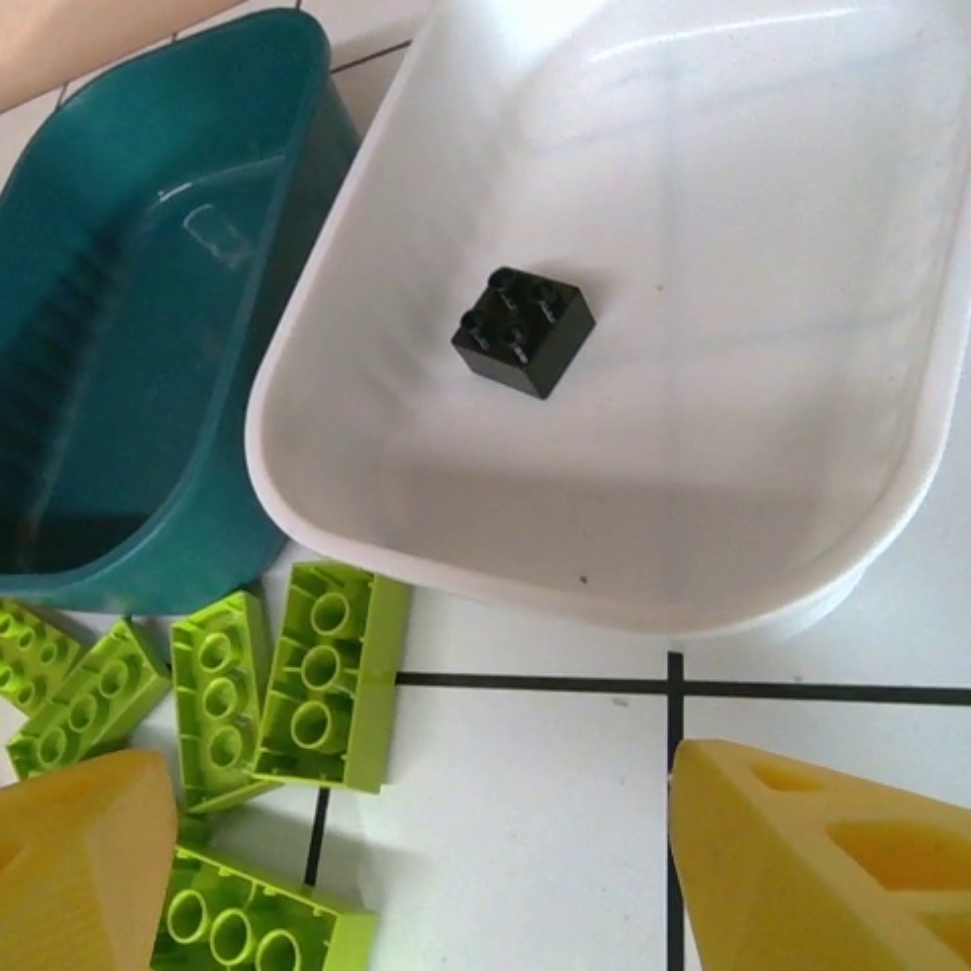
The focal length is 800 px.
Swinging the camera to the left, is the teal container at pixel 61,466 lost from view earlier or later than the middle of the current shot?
later
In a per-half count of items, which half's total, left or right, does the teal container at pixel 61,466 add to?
left
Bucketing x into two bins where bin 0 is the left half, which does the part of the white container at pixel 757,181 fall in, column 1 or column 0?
column 1
